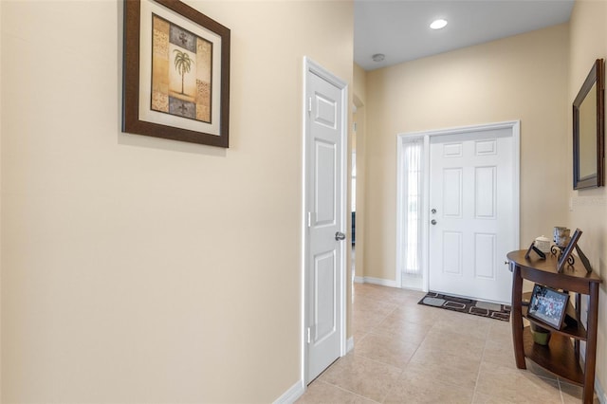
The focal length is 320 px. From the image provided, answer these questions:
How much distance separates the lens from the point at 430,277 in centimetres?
412

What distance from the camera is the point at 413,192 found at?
426 cm

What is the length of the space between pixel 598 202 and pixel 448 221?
200 centimetres

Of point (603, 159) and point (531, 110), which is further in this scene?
point (531, 110)

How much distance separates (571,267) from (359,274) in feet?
9.12

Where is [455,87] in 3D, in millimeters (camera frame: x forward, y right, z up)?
(3863, 1824, 1369)

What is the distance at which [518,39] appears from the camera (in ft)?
11.5

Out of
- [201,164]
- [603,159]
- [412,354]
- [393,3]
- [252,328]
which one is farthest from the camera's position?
[393,3]

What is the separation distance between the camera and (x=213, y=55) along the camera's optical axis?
1374mm

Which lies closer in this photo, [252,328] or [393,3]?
[252,328]

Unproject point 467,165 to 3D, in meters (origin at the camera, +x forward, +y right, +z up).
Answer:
(3.85, 1.95, 0.44)

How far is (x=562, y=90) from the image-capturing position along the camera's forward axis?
10.8 feet

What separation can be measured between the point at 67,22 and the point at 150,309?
964mm

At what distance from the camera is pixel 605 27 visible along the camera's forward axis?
6.32ft

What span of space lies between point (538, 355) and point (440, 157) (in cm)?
241

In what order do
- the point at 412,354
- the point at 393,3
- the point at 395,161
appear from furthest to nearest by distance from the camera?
the point at 395,161 → the point at 393,3 → the point at 412,354

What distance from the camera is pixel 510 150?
11.8ft

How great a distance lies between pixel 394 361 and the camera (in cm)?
237

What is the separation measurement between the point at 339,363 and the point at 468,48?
3704 mm

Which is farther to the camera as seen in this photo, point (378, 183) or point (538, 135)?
point (378, 183)

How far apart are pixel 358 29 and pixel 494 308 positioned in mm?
3340

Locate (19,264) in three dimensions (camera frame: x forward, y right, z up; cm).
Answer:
(87, -77, -17)

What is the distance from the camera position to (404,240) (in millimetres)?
4301
